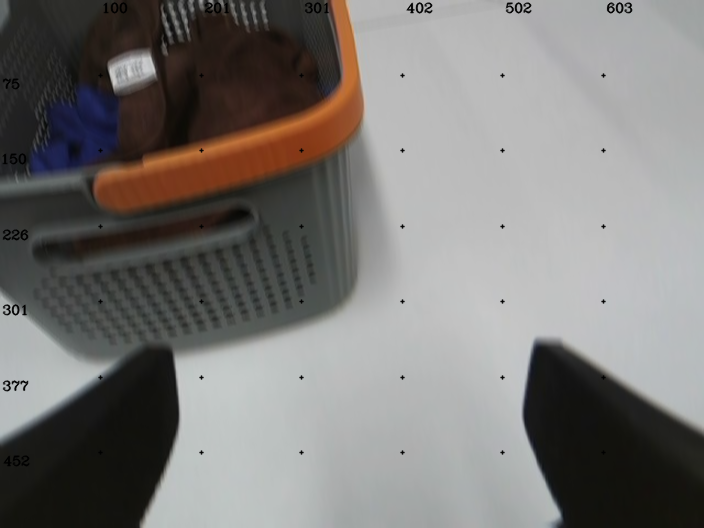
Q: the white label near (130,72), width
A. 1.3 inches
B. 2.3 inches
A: A.
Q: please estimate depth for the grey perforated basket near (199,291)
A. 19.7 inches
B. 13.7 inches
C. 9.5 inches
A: B.
